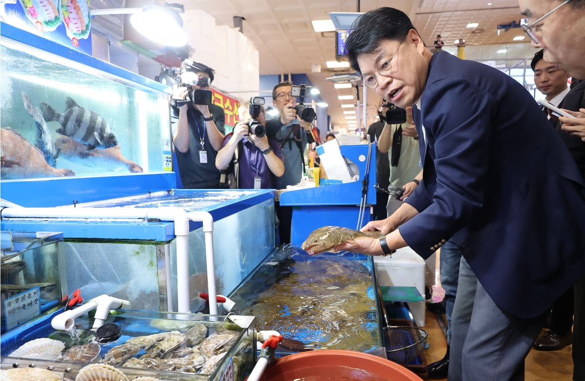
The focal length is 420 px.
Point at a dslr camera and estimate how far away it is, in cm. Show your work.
Position in the image: (254, 114)
Endpoints: (255, 96), (256, 135)
Size in pixels = √((256 − 255)² + (135 − 96)²) = 39 px
Actual size ≈ 23.1 cm
Depth = focal length × actual size ÷ size in pixels = 420 × 23.1 ÷ 39 = 248.8 cm
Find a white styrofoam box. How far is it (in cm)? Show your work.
Position in the image: (403, 276)
Endpoints: (392, 254), (424, 325)
Size in pixels = √((424 − 392)² + (325 − 254)²) = 78 px
Actual size ≈ 38.3 cm
Depth = focal length × actual size ÷ size in pixels = 420 × 38.3 ÷ 78 = 206.2 cm
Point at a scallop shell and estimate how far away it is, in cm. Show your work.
Position in the image: (40, 349)
Endpoints: (9, 354), (64, 347)
Size in pixels = √((64 − 9)² + (354 − 347)²) = 55 px
Actual size ≈ 12.4 cm
Depth = focal length × actual size ÷ size in pixels = 420 × 12.4 ÷ 55 = 94.7 cm
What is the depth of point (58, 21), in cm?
178.2
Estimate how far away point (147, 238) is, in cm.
114.0
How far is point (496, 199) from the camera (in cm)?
117.5
